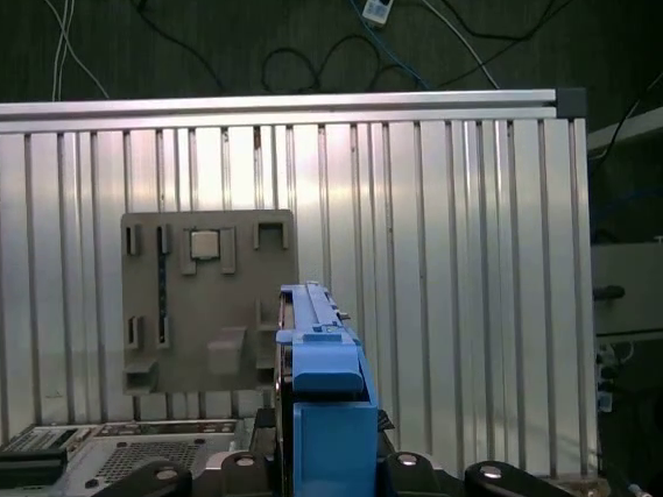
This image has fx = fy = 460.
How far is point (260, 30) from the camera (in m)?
1.41
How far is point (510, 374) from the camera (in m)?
0.58
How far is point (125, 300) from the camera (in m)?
0.56
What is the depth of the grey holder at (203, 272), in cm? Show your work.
True span ≈ 21.8 cm
Edge pixels: (207, 211), (213, 391)
Span in pixels = √((213 − 207)² + (391 − 211)²) = 180 px
Depth = focal length × true span / span in pixels = 460 × 21.8 / 180 = 55.7 cm
